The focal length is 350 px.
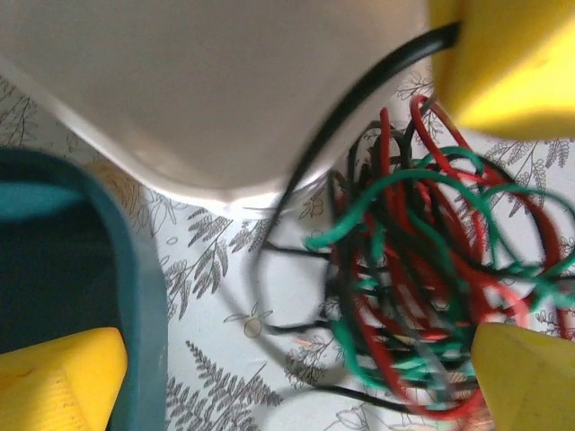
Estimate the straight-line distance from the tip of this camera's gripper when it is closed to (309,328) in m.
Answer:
0.066

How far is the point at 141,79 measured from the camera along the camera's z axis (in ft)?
0.649

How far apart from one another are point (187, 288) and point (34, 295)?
0.074 metres

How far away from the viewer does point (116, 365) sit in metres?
0.092

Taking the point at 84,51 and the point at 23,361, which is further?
the point at 84,51

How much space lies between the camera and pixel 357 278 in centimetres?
12.7

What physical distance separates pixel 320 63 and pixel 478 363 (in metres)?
0.167

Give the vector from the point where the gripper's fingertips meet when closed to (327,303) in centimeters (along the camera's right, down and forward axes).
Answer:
(1.5, 0.6, 6.6)

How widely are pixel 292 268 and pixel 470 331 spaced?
81 millimetres

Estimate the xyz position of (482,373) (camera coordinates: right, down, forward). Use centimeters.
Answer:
(5.0, 4.1, 9.0)

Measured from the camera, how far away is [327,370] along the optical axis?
0.152 meters

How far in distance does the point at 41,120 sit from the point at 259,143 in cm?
12.6

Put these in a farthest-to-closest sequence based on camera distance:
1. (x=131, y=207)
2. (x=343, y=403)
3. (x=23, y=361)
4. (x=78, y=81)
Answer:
(x=78, y=81)
(x=131, y=207)
(x=343, y=403)
(x=23, y=361)

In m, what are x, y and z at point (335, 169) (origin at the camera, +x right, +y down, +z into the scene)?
(0.023, -0.024, 0.177)

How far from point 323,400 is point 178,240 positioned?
0.099 meters

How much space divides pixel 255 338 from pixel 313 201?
7.0cm

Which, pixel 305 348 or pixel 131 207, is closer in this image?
pixel 305 348

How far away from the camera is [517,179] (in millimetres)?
172

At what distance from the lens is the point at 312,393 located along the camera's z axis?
0.491ft

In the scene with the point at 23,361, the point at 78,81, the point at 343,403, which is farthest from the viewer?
the point at 78,81

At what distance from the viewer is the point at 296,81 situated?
0.639ft

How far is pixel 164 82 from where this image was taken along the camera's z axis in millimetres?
197

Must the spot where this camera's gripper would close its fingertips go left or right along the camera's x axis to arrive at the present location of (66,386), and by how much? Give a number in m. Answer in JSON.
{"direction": "left", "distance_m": 0.049}

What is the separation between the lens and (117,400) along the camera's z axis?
0.093 meters

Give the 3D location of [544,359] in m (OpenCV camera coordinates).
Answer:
(0.051, 0.029, 0.069)

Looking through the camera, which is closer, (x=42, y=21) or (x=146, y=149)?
(x=146, y=149)

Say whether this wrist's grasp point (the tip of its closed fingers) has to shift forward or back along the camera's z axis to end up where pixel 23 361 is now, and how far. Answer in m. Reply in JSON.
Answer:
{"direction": "back", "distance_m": 0.020}
